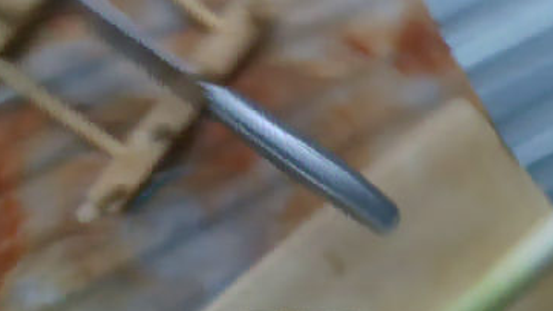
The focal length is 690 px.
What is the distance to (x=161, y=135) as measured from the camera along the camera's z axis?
0.410 metres

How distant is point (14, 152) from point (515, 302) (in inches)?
12.62

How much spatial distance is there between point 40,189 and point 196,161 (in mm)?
93

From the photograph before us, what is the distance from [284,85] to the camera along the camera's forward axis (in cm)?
42.8

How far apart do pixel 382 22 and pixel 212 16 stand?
4.18 inches

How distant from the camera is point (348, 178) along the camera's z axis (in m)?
0.343

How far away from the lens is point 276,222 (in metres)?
0.434

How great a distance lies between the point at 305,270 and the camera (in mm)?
423

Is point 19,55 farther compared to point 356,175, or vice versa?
point 19,55

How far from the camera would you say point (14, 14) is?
1.314ft

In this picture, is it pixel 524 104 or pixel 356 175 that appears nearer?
pixel 356 175

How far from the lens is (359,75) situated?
43.1 centimetres

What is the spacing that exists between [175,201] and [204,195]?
0.059 feet

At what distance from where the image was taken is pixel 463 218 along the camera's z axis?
1.403ft

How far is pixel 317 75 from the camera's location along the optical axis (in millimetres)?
429

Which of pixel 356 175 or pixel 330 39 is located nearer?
pixel 356 175

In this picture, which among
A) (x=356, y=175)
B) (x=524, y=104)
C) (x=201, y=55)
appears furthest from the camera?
(x=524, y=104)

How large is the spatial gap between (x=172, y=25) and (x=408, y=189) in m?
0.175

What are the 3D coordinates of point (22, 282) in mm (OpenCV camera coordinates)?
(-151, 75, 425)

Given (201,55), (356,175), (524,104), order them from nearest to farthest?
(356,175)
(201,55)
(524,104)

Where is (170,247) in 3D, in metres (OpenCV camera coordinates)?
(-0.065, 0.056, 0.431)

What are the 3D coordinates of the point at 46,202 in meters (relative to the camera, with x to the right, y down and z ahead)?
(-0.136, 0.028, 0.423)

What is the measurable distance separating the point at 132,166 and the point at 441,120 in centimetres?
18.9
